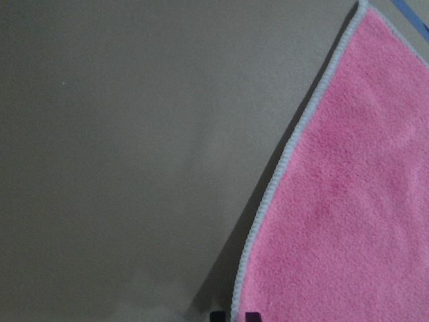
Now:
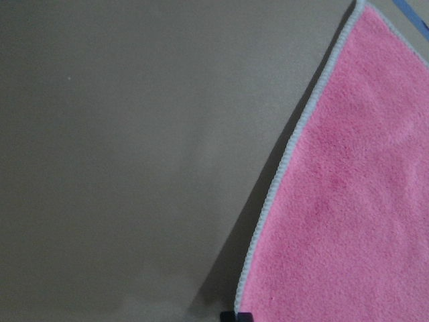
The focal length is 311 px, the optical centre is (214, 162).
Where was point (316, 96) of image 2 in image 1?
[315, 99]
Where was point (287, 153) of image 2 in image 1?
[284, 157]
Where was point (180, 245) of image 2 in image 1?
[177, 249]
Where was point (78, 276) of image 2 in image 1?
[73, 280]
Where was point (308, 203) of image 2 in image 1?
[307, 208]
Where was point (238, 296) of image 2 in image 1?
[235, 299]
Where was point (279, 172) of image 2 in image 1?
[276, 175]
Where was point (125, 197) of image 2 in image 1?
[121, 201]
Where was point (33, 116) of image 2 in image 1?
[29, 118]
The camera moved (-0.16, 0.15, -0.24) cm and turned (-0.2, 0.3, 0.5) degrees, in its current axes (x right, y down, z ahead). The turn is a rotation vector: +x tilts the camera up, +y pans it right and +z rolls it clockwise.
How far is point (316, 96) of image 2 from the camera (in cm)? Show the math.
Same point in image 1: (315, 99)
Lens distortion: small
With the camera's turn undone = (315, 99) rotated by (0.2, -0.3, -0.5) degrees = (313, 97)
Disparity in x = 313 − 316 = -3 px, too small to triangulate
Estimated depth ≈ 20.4 cm
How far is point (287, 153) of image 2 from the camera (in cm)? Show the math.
Same point in image 1: (284, 157)
Lens distortion: small
With the camera's turn undone = (284, 157) rotated by (0.2, -0.3, -0.5) degrees = (282, 155)
Disparity in x = 282 − 287 = -5 px, too small to triangulate
Estimated depth ≈ 19.2 cm
